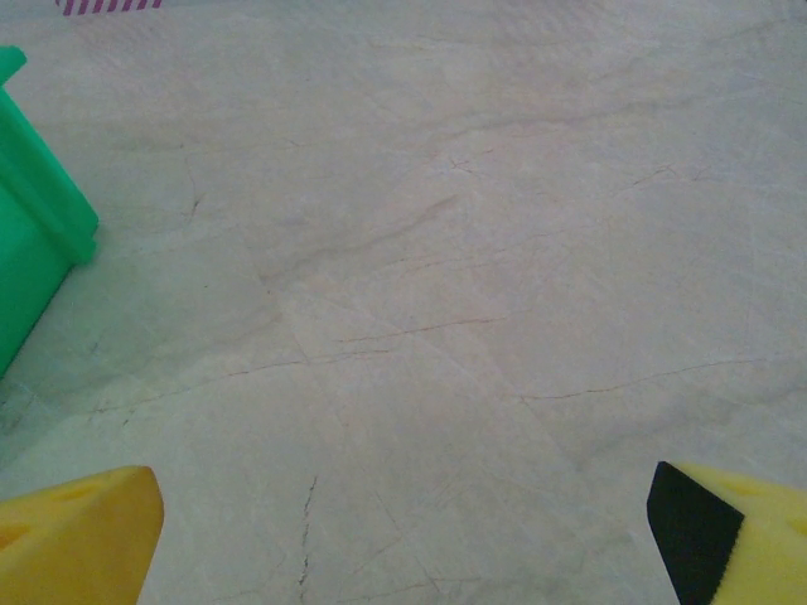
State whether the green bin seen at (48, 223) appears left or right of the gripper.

Left

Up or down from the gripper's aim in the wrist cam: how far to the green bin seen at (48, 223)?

Up by 0.6 in

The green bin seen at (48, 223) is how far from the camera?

7.8 in

